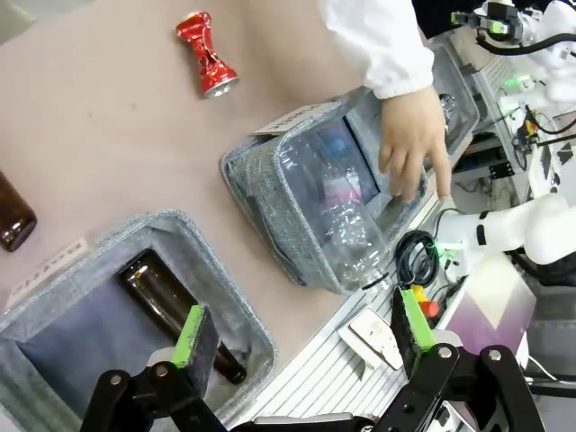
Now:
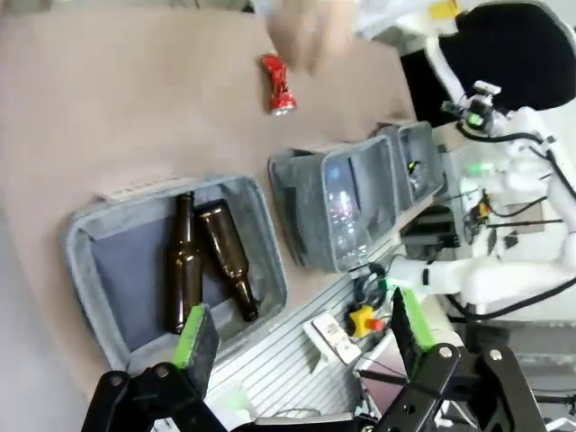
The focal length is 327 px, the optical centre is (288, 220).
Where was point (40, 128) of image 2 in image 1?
out of view
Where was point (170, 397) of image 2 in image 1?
on the gripper
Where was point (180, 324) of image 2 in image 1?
hidden
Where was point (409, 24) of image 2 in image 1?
out of view
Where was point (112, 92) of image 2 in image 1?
out of view
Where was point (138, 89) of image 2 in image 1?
out of view
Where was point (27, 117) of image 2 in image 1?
out of view
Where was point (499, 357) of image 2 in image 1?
on the gripper
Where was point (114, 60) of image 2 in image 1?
out of view
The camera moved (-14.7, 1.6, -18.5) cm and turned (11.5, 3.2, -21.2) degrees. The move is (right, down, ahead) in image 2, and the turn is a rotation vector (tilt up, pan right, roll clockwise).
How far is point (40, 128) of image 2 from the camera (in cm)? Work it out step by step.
Same point in image 1: out of view, so can't triangulate
Estimated depth ≈ 31.8 cm
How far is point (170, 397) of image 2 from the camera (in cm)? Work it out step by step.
Same point in image 1: it moves with the camera, so can't triangulate
Estimated depth ≈ 8.5 cm
